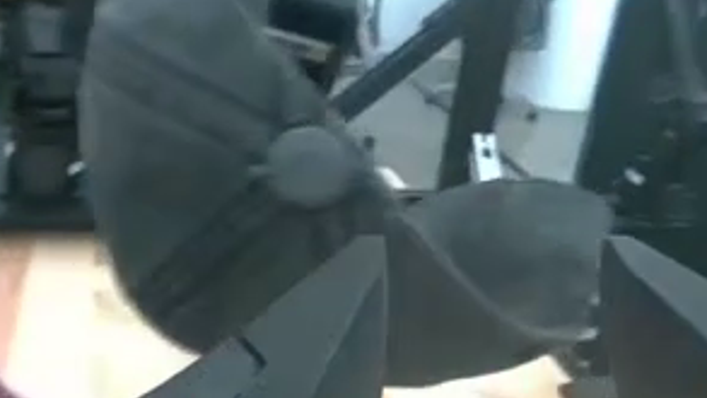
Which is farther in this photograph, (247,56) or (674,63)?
(674,63)

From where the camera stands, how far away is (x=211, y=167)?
176mm

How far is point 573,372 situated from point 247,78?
46.0 centimetres

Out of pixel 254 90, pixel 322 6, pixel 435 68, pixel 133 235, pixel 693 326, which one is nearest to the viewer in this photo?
pixel 693 326

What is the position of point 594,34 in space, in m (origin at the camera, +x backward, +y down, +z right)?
(-3.647, -0.792, 1.168)

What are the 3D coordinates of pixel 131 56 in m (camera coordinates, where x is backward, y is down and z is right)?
(-0.180, -0.032, -0.050)

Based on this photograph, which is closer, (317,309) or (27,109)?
(317,309)

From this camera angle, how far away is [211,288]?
0.19m

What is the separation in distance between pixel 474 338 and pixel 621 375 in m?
0.09

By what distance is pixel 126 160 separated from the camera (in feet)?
0.61

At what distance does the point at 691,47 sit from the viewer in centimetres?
77.2

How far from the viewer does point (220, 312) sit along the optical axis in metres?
0.19

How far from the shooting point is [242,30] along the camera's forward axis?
0.17m

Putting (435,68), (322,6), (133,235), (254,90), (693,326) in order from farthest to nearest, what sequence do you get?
(435,68) → (322,6) → (133,235) → (254,90) → (693,326)

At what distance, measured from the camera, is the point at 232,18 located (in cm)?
17.1

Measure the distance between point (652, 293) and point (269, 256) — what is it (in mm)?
106

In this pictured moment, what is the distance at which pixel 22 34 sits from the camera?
0.57 meters

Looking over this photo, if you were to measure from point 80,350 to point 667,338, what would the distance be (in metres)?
0.48

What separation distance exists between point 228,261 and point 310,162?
0.03m

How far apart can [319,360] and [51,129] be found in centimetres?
59.9

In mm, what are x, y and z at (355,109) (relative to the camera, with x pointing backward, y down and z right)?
(-683, -78, 3)

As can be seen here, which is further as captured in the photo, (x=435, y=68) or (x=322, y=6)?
(x=435, y=68)

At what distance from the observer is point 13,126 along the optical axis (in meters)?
0.62
